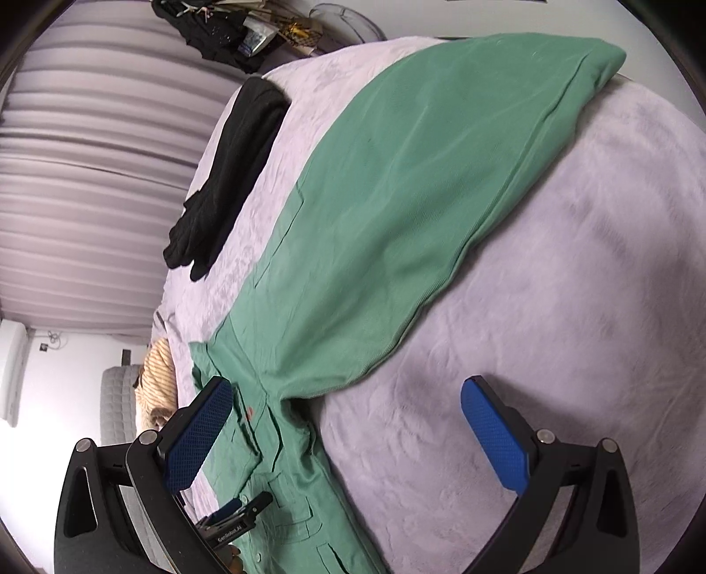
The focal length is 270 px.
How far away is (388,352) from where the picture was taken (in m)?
0.15

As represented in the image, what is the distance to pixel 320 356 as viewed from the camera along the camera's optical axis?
0.647 ft

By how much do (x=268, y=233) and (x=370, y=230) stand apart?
0.18 metres

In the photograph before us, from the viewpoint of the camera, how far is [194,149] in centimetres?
120.5

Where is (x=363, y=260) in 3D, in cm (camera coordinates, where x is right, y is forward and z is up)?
(0.9, 14.9, 2.2)

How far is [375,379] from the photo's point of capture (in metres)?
0.15

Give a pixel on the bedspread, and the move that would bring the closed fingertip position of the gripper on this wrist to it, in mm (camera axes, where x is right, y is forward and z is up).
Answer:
(574, 309), offset (87, -52, 33)

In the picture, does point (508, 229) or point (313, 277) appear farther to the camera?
point (313, 277)

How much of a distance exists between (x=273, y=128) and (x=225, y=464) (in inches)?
20.46

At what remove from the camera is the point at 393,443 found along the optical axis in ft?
0.46

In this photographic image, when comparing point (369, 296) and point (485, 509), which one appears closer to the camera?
point (485, 509)

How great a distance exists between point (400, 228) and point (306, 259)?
0.09 m

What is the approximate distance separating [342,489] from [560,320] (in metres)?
0.18

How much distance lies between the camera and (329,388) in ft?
0.59

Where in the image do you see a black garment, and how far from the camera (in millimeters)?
(229, 171), 357 millimeters

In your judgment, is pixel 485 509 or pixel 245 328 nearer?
pixel 485 509

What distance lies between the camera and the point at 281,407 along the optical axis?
0.666 feet

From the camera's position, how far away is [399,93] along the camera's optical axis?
0.13m

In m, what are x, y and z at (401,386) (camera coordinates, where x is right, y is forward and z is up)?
(0.030, 0.140, -0.047)
